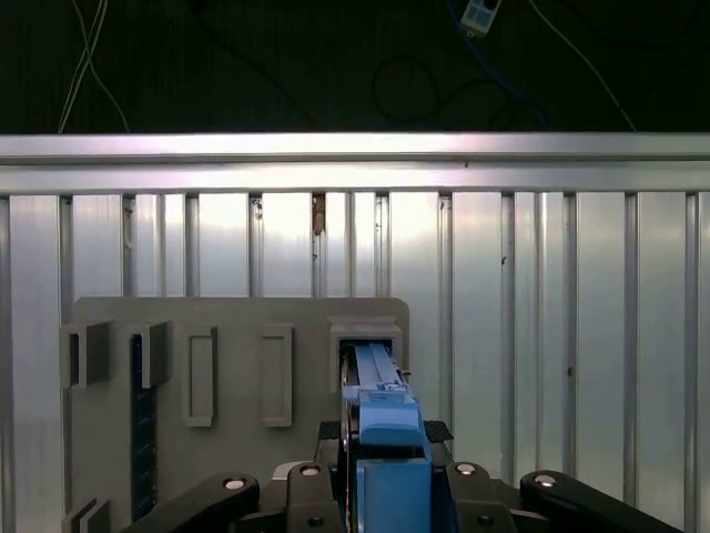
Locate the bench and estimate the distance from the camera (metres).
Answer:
[555,334], 0.282 metres

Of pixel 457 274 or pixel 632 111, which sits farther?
pixel 632 111

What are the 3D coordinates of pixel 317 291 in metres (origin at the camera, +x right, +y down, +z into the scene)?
(-0.022, 0.013, 0.281)

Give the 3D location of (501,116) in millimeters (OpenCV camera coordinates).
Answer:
(377, -391, 1104)

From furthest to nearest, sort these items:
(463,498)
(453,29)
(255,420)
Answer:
(453,29), (255,420), (463,498)

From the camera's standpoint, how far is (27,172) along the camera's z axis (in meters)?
0.278

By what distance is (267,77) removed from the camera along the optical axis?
3.597 ft

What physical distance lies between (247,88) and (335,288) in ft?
3.198

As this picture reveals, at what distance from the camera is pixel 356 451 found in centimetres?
12.5

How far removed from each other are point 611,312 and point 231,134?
0.881 feet

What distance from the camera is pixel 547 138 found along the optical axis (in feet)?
0.914

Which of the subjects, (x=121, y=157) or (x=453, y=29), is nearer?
(x=121, y=157)

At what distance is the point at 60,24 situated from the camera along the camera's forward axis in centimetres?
109.7

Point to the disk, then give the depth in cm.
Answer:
(383, 416), 12.4 cm

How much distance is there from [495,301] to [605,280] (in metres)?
0.073

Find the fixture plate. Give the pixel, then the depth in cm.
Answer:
(239, 368), 27.0 cm

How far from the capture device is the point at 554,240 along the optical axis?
0.281 m

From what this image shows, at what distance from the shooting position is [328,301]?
0.272m

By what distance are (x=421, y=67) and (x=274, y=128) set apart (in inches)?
15.65

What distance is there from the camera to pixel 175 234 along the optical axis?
27.8 cm
